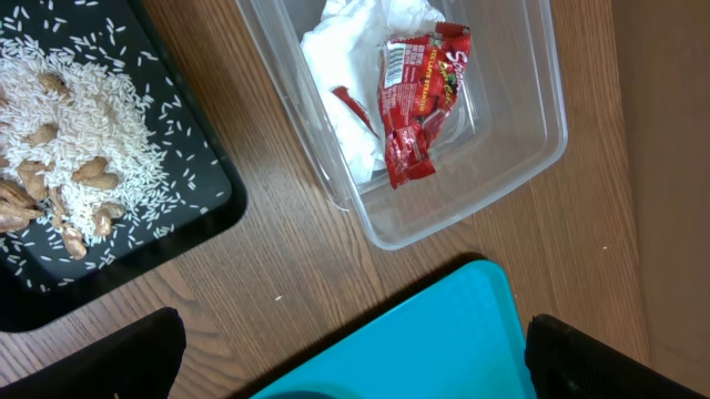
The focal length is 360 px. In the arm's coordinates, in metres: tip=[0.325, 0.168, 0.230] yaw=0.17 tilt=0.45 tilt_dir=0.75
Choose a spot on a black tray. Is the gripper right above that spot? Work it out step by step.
Black tray: pixel (70, 283)
Going straight down, the gripper lands at: (253, 184)
Error right in the image ≈ -0.141 m
Error up in the image ≈ -0.069 m
Image right, in the arm's axes = (cos(yaw), sin(yaw)) = (cos(0.17), sin(0.17)) = (0.986, 0.169)
Image up, in the arm's axes = (-sin(yaw), cos(yaw)) = (-0.169, 0.986)
Move = error right × image right + error up × image up = -0.141 × (0.986, 0.169) + (-0.069) × (-0.169, 0.986) = (-0.127, -0.092) m
New position = tip + move = (0.325, 0.168) + (-0.127, -0.092) = (0.198, 0.076) m
Distance to move = √((-0.127)² + (-0.092)²) = 0.157 m
Lined up (within 0.02 m)? 0.157 ≥ 0.02, so no
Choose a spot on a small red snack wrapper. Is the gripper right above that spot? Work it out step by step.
Small red snack wrapper: pixel (425, 60)
Going straight down, the gripper lands at: (253, 184)
Error right in the image ≈ 0.120 m
Error up in the image ≈ 0.099 m
Image right, in the arm's axes = (cos(yaw), sin(yaw)) = (cos(0.17), sin(0.17)) = (0.986, 0.169)
Image up, in the arm's axes = (-sin(yaw), cos(yaw)) = (-0.169, 0.986)
Move = error right × image right + error up × image up = 0.120 × (0.986, 0.169) + 0.099 × (-0.169, 0.986) = (0.102, 0.118) m
New position = tip + move = (0.325, 0.168) + (0.102, 0.118) = (0.427, 0.286) m
Distance to move = √(0.102² + 0.118²) = 0.156 m
Lined up (within 0.02 m)? 0.156 ≥ 0.02, so no
